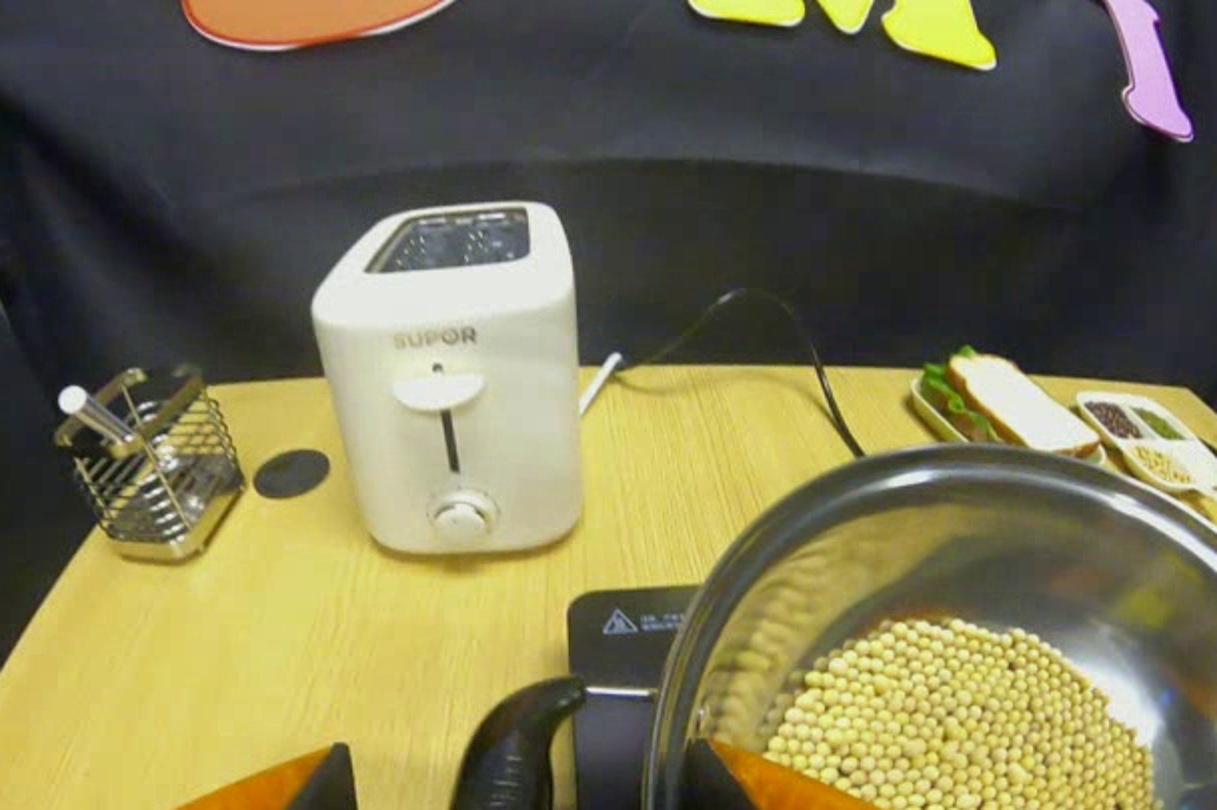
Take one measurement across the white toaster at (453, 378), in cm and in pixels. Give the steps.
Real size: about 10.5 cm
Opposite edges: (330, 384), (575, 373)
Size in pixels = sqrt((575 - 330)^2 + (384 - 373)^2) = 245 px
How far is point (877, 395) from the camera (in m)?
0.45
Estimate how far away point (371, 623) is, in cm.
29.3
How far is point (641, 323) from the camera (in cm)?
53.8
